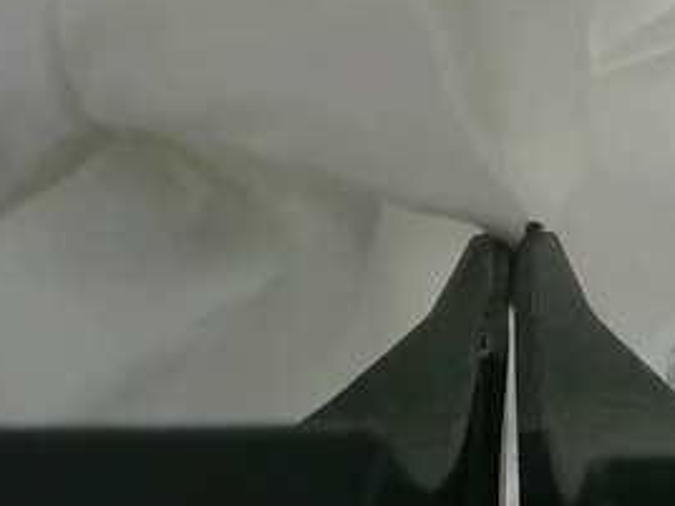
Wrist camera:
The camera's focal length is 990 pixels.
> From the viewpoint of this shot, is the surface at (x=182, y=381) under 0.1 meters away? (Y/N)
N
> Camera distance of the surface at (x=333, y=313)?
0.176 meters
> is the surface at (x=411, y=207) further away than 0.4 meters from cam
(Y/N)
N
